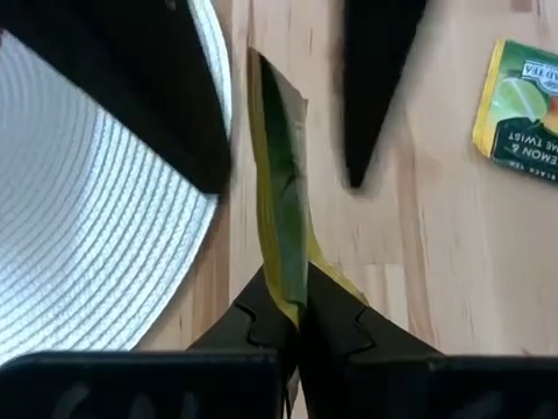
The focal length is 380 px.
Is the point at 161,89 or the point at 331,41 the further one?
the point at 331,41

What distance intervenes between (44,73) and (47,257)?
0.11 metres

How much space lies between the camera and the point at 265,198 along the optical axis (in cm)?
7.0

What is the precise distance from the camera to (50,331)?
0.18 metres

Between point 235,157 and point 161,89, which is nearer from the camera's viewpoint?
point 161,89

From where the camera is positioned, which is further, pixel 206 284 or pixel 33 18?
pixel 206 284

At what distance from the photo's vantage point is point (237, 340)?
61mm

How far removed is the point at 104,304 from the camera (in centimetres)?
18.2

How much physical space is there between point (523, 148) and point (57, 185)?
246mm

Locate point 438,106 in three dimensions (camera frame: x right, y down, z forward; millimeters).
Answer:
(88, -57, 211)

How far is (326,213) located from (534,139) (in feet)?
0.38

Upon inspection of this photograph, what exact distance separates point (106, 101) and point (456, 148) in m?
0.19

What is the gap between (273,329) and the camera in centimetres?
6.5

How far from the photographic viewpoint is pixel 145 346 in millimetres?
179

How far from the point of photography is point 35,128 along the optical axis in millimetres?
202

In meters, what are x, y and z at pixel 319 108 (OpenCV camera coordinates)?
(0.022, -0.056, 0.210)

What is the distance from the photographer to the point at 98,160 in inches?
7.82
